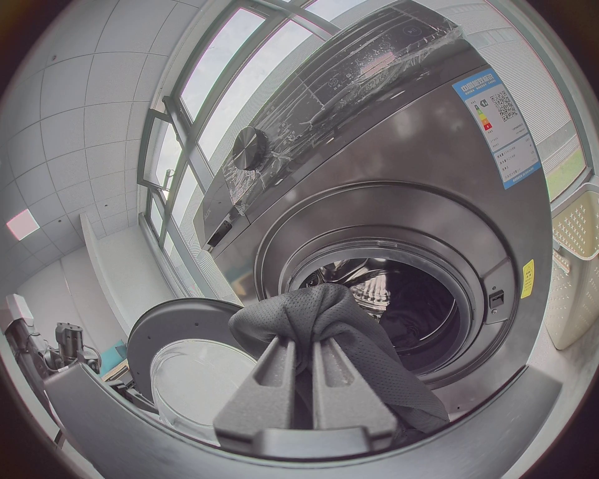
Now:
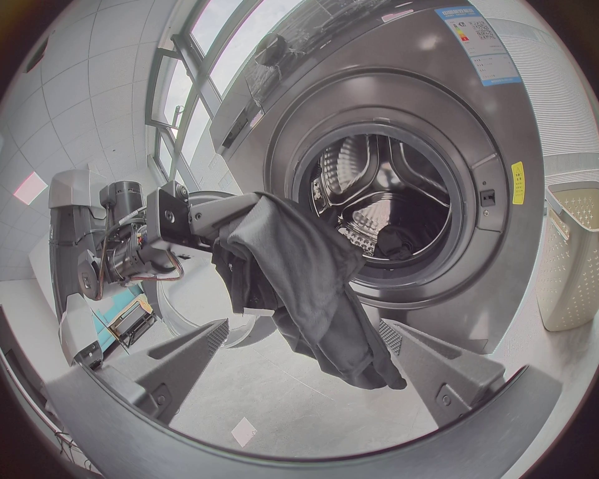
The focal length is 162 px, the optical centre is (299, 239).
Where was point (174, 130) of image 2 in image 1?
[165, 192]
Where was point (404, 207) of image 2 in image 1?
[403, 280]
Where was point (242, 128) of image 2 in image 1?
[228, 230]
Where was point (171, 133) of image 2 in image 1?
[162, 195]
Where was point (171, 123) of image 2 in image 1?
[162, 185]
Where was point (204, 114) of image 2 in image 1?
[193, 181]
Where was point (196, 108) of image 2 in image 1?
[186, 174]
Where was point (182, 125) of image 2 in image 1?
[173, 188]
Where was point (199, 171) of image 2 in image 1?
[189, 235]
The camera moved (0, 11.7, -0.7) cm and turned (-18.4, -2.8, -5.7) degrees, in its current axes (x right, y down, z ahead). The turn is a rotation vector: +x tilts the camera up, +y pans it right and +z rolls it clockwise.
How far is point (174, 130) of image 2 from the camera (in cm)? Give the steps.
Match in image 1: (165, 192)
Lens distortion: too large to triangulate
Depth ≈ 183.3 cm
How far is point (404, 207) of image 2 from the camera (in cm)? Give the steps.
Match in image 1: (403, 280)
Lens distortion: too large to triangulate
Depth ≈ 46.7 cm
